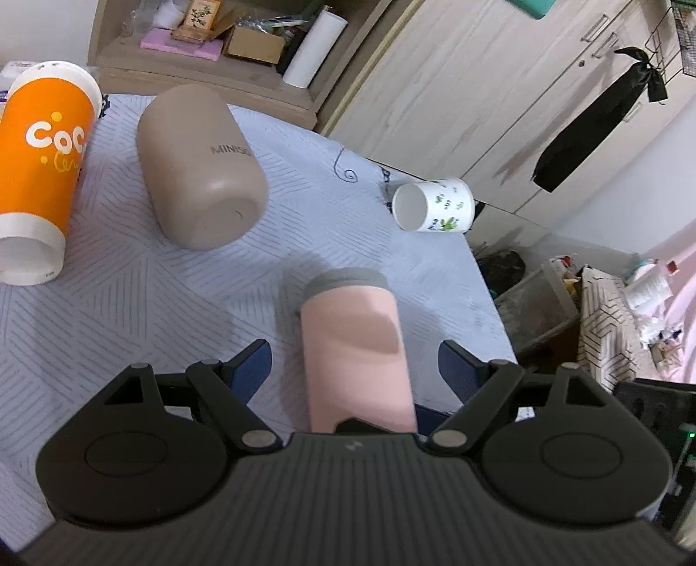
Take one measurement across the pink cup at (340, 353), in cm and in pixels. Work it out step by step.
Real size ≈ 5.7 cm
Edge pixels: (303, 357), (404, 347)
Apparent size = √((404 − 303)² + (357 − 347)²) = 101 px
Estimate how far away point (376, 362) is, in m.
0.17
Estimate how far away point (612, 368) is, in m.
0.49
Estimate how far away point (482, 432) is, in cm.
6.0
